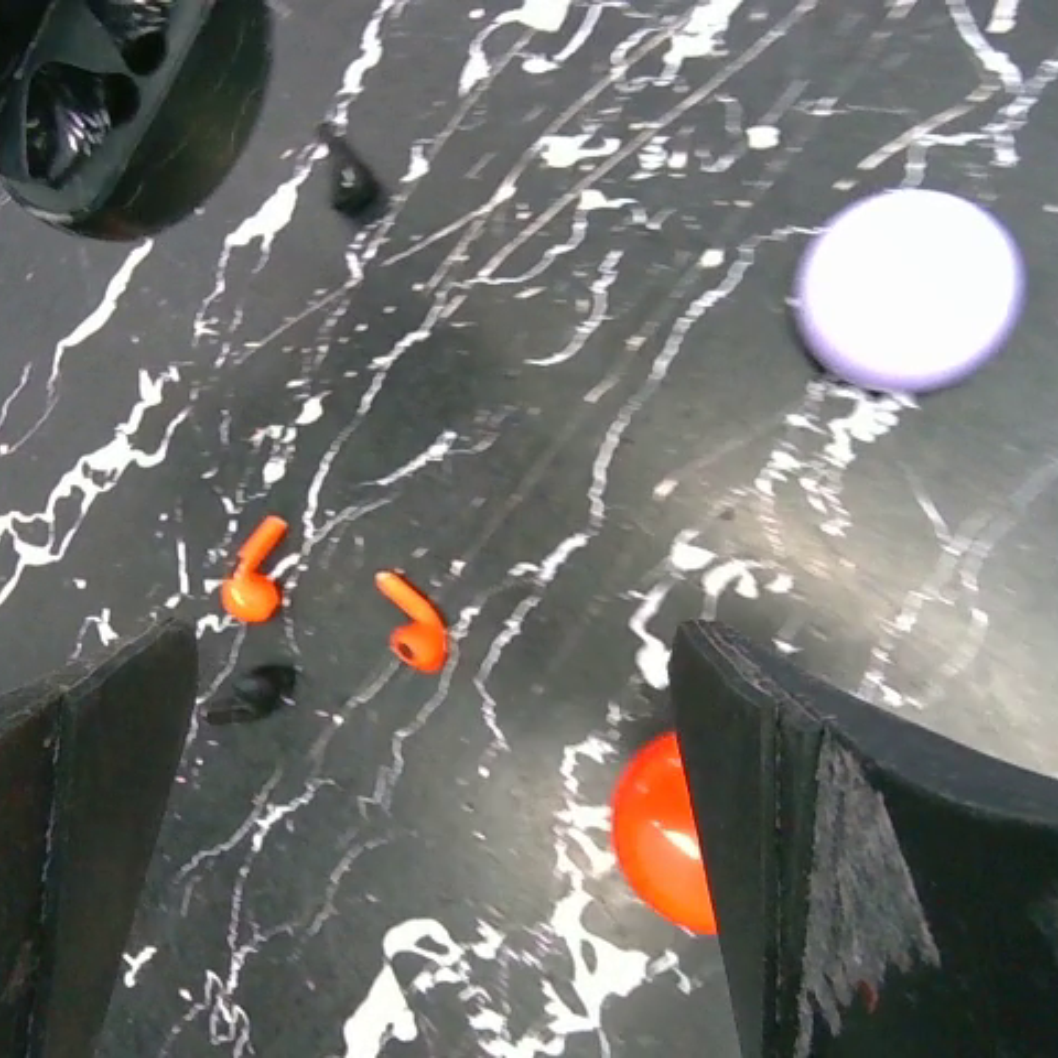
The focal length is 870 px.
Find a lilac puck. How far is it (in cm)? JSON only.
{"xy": [911, 285], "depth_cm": 20.5}
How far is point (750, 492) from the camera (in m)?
0.231
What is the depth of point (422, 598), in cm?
25.4
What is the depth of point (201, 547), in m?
0.281
